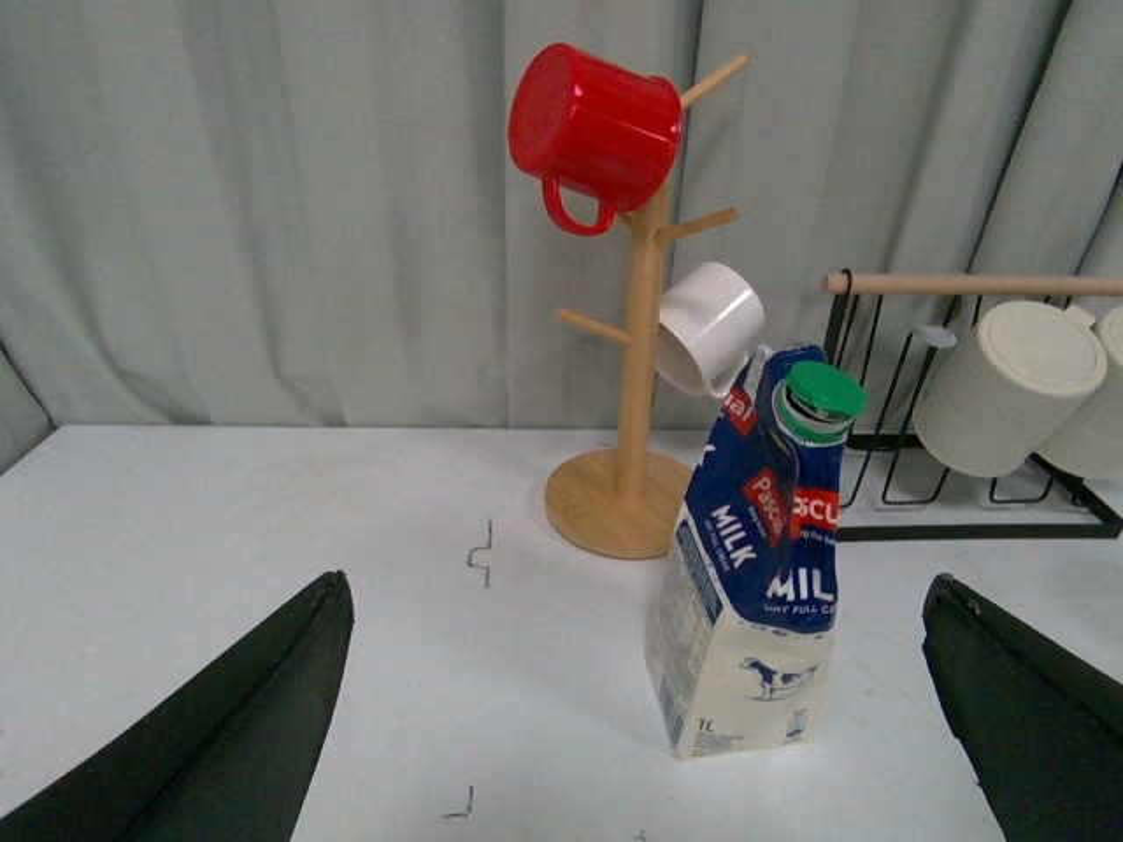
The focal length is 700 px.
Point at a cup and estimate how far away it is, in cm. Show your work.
Position in the image: (593, 130)
Edge pixels: (560, 225), (616, 64)
Size in pixels = √((616 − 560)² + (225 − 64)²) = 170 px
Actual size ≈ 8.4 cm
Depth = focal length × actual size / size in pixels = 700 × 8.4 / 170 = 34.6 cm
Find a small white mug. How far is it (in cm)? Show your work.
Position in the image: (1030, 363)
Edge pixels: (963, 340), (1057, 429)
Size in pixels = √((1057 − 963)² + (429 − 340)²) = 129 px
Actual size ≈ 7.9 cm
Depth = focal length × actual size / size in pixels = 700 × 7.9 / 129 = 42.9 cm
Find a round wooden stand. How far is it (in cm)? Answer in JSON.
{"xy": [609, 525], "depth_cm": 50.5}
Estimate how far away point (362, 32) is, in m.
0.431
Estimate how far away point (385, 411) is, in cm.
62.0
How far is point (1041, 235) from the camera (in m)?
0.533
